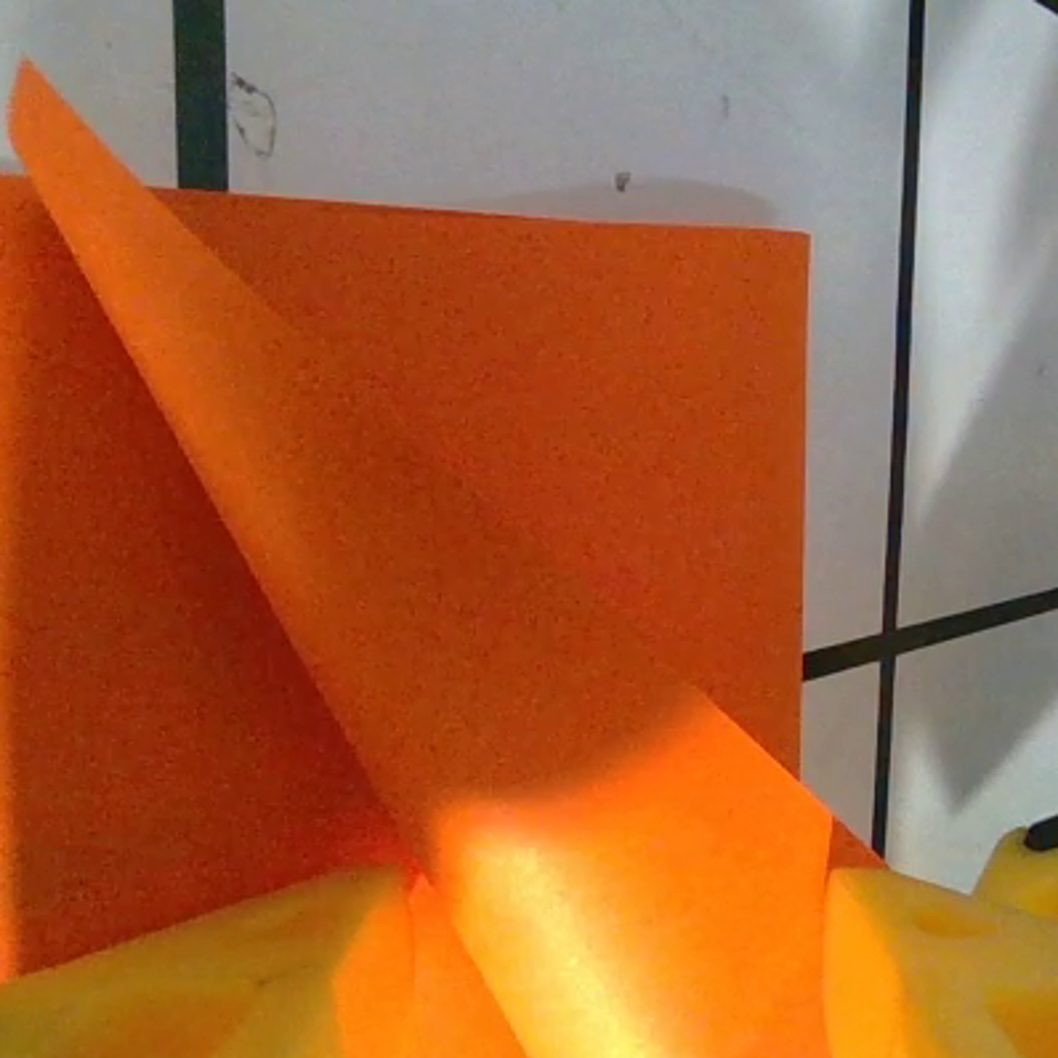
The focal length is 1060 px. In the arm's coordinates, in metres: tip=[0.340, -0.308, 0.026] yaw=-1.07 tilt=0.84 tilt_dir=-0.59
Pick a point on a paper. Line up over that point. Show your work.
Paper: at (551, 423)
Where the gripper would land: (611, 918)
Gap right in the image ≈ 0.006 m (as if seen from straight overhead; perspective puts the point's pixel left of the landing spot)
Gap up in the image ≈ 0.044 m
Image right, in the arm's axes = (cos(yaw), sin(yaw)) = (cos(-1.07), sin(-1.07)) = (0.480, -0.877)
Image up, in the arm's axes = (-sin(yaw), cos(yaw)) = (0.877, 0.480)
Move = gap right * image right + gap up * image up = 0.006 * (0.480, -0.877) + 0.044 * (0.877, 0.480) = (0.041, 0.016) m
Goal = tip + move = (0.340, -0.308) + (0.041, 0.016) = (0.381, -0.292) m
Length of the move = sqrt(0.041^2 + 0.016^2) = 0.044 m
Lined up before the move (within 0.02 m)? 0.044 >= 0.02, so no
